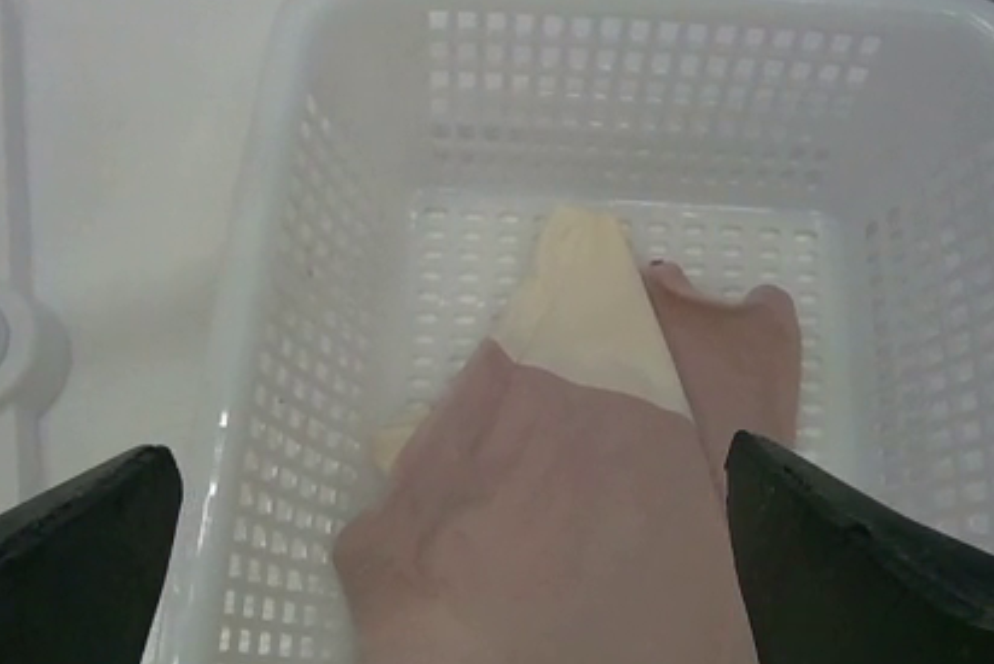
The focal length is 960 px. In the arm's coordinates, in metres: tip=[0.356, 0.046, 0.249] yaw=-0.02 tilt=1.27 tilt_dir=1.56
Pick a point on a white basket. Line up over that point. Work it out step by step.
White basket: at (840, 138)
Spot straight below the gripper: (475, 618)
Gap right in the picture ≈ 0.144 m
Gap up in the picture ≈ 0.178 m
Picture right, in the arm's axes = (cos(yaw), sin(yaw)) = (cos(-0.02), sin(-0.02)) = (1.000, -0.020)
Picture up, in the arm's axes = (-sin(yaw), cos(yaw)) = (0.020, 1.000)
Move = gap right · picture right + gap up · picture up = 0.144 · (1.000, -0.020) + 0.178 · (0.020, 1.000) = (0.148, 0.175) m
Target = tip + move = (0.356, 0.046) + (0.148, 0.175) = (0.504, 0.221) m
Length of the move = √(0.148² + 0.175²) = 0.229 m
Lined up before moving (within 0.02 m)? 0.229 ≥ 0.02, so no
